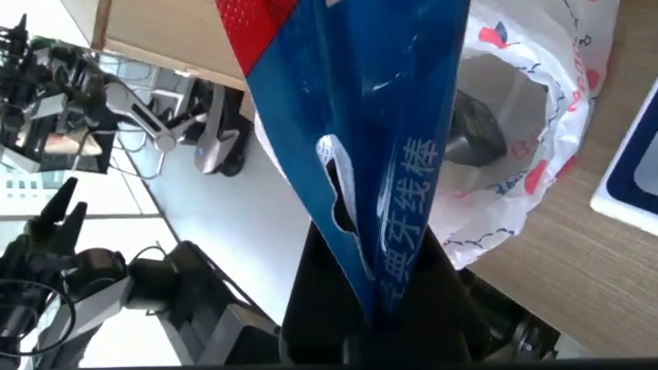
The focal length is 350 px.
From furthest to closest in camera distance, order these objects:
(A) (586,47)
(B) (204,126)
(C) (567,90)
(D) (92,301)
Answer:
(B) (204,126), (D) (92,301), (A) (586,47), (C) (567,90)

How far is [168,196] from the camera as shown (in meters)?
2.698

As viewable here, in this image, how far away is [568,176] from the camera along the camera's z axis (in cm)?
30.6

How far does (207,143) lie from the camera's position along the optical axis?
1814 millimetres

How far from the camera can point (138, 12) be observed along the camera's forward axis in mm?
554

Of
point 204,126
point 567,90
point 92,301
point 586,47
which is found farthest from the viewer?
point 204,126

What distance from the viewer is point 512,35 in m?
0.226

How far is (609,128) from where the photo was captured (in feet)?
0.948

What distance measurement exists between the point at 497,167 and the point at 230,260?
6.166 feet

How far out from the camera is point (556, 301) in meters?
0.306

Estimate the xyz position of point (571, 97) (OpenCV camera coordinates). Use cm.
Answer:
(15.6, -5.6, 22.1)

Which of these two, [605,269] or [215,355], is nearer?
[605,269]

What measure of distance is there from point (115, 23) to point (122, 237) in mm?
2319

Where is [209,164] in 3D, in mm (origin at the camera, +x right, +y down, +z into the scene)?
(-619, -107, 1799)

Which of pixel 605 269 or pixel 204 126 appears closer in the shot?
pixel 605 269

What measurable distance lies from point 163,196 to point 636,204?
2.964 m

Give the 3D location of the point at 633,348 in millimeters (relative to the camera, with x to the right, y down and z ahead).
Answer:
(237, 128, 269)

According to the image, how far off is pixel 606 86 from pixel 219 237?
6.783 ft

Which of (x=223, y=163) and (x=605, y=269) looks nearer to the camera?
(x=605, y=269)

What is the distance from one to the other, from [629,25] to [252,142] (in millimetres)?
1790

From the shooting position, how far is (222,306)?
0.529 m

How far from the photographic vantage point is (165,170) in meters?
2.794

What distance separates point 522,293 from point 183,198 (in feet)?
8.248
